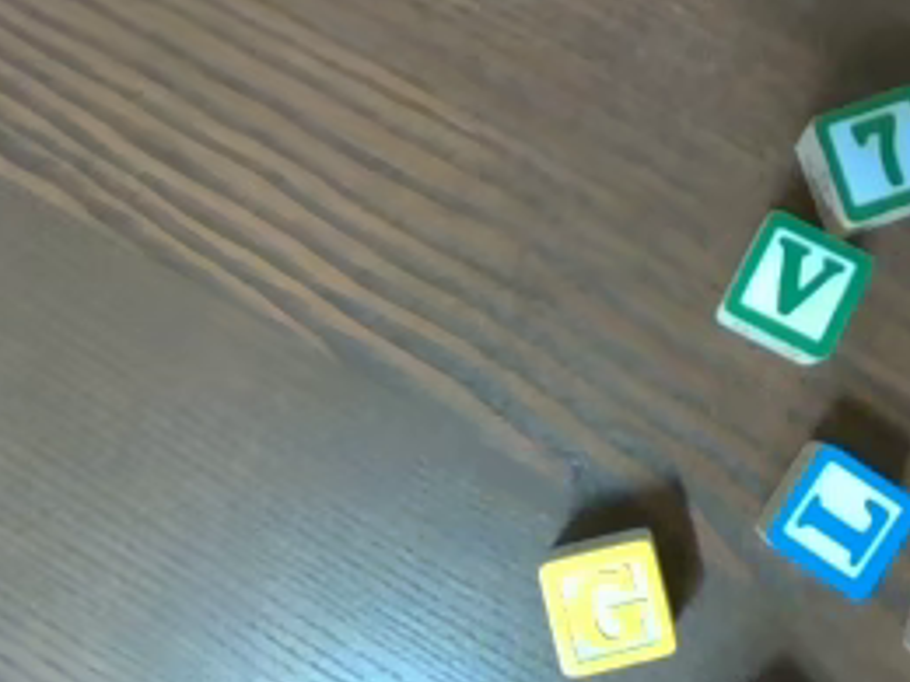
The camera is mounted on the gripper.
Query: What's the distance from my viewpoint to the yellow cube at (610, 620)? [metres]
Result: Looks like 0.291 m.
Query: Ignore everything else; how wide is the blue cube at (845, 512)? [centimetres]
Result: Looks like 3.5 cm.
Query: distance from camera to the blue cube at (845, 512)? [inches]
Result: Depth: 11.4 in.
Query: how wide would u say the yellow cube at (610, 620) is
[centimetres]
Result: 3.0 cm or so.
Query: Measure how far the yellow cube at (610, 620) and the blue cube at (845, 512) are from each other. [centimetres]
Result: About 6.6 cm apart.
